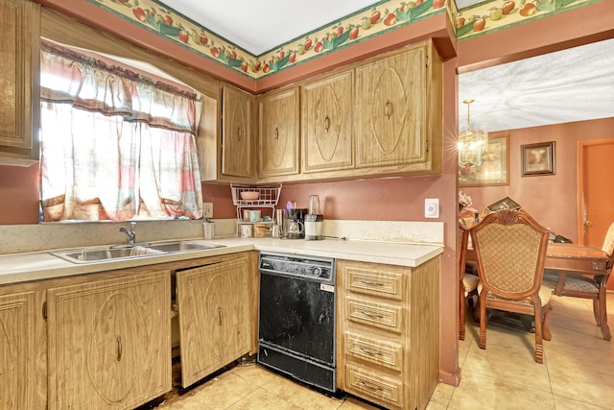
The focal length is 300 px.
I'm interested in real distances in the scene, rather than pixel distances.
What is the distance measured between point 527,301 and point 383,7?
8.06 ft

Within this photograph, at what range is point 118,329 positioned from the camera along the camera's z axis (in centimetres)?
146

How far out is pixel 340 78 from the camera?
212cm

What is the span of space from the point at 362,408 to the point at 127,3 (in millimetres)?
2747

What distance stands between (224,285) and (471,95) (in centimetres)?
335

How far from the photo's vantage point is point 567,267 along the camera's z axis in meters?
2.65

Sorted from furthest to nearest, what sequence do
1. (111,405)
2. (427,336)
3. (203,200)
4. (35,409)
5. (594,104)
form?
(594,104), (203,200), (427,336), (111,405), (35,409)

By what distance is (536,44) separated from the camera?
1.69 metres

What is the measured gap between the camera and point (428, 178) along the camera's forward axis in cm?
204

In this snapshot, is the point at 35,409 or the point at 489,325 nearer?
the point at 35,409

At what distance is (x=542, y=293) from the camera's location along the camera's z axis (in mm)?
2475

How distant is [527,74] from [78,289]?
3858 mm

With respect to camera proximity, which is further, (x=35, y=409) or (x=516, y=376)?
(x=516, y=376)

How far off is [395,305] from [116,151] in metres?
2.02

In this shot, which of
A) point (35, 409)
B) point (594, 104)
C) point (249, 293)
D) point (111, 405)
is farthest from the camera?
point (594, 104)

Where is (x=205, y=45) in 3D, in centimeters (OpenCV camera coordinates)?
(-77, -121, 225)

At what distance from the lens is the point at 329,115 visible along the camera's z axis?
2.17 m

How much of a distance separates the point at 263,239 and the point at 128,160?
1.14 metres

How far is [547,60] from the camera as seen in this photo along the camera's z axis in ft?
8.49

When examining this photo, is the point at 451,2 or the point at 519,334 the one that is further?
the point at 519,334

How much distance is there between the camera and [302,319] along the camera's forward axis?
6.07 ft

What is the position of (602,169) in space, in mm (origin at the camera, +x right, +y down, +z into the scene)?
(4090, -492, 4113)

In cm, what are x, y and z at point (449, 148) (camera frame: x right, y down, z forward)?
(93, -37, 194)
